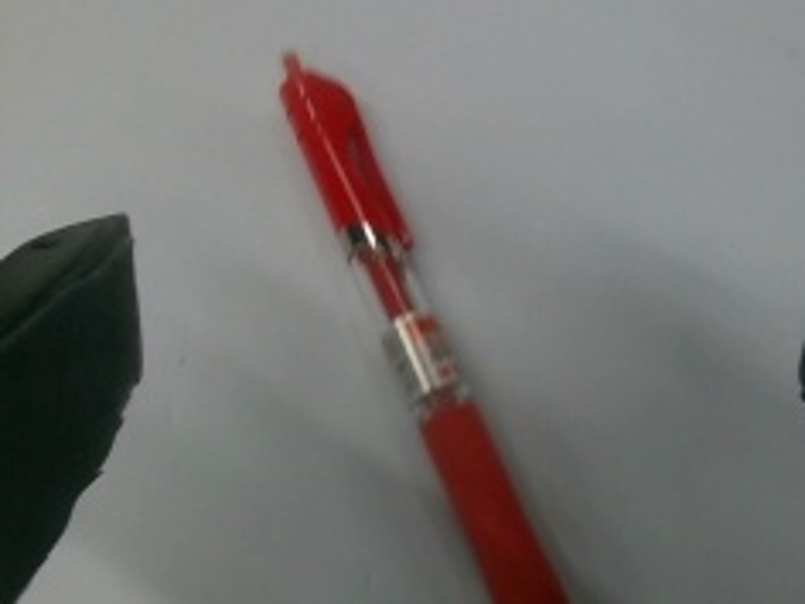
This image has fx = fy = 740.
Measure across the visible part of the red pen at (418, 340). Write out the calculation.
True span: about 1.1 cm
Endpoints: (386, 354), (437, 333)
Apparent span = sqrt((437 - 386)^2 + (354 - 333)^2) = 55 px
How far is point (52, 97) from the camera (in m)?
0.188
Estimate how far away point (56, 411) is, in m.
0.072
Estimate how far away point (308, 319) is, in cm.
15.6
